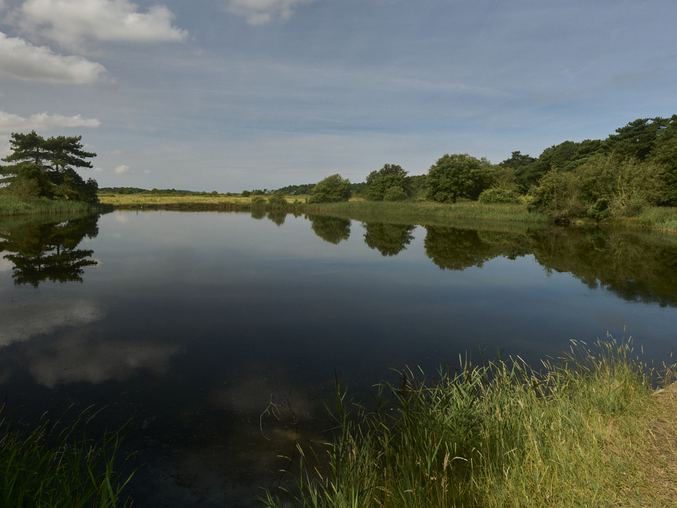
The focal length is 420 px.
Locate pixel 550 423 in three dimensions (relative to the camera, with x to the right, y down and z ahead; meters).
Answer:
(1.86, 1.52, 4.27)

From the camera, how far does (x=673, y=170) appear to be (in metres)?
46.4

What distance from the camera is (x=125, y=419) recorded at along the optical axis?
4.61 meters

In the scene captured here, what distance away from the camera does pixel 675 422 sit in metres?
4.68

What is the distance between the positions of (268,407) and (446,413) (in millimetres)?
2092

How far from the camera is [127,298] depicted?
9.69 m

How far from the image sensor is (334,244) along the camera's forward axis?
2240cm

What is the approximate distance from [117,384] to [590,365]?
699 cm

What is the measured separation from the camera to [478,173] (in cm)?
5927

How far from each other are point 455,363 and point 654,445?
2.90 metres

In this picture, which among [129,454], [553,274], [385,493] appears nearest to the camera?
[385,493]

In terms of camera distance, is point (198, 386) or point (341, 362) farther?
point (341, 362)

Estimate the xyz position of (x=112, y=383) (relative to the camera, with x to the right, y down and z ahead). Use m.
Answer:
(-3.16, 1.78, 5.41)

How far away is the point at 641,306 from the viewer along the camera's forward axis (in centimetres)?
1155

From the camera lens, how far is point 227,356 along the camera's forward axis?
6712 mm

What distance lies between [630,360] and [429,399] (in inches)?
154

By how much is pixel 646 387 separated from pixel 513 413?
2.06m

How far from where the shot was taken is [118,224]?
3049cm

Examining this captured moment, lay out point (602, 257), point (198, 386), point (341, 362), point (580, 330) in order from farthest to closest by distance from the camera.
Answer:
point (602, 257)
point (580, 330)
point (341, 362)
point (198, 386)

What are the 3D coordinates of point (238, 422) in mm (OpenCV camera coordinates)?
(-1219, 1961, 4869)

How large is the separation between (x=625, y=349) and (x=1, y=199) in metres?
41.9

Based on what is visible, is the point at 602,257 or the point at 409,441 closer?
the point at 409,441

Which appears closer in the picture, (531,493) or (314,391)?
(531,493)
